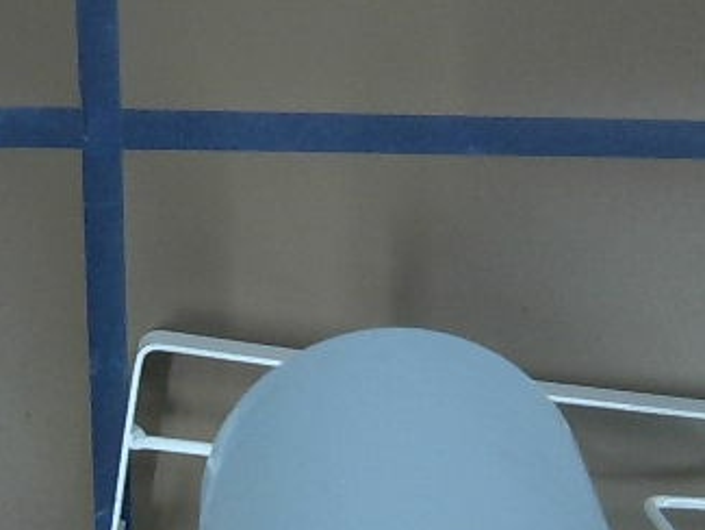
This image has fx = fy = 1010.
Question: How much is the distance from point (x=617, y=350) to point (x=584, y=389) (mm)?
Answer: 14 mm

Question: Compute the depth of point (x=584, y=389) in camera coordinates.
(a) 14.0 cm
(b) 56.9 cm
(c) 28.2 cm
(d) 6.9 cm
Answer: (c) 28.2 cm

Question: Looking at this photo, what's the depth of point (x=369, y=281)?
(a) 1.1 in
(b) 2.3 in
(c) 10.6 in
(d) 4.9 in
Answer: (c) 10.6 in

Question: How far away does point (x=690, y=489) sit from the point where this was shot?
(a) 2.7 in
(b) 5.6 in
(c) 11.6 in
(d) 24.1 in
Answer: (c) 11.6 in

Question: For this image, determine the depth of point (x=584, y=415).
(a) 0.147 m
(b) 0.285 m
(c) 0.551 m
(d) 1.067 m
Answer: (b) 0.285 m

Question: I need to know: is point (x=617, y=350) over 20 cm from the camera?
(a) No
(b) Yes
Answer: (b) Yes

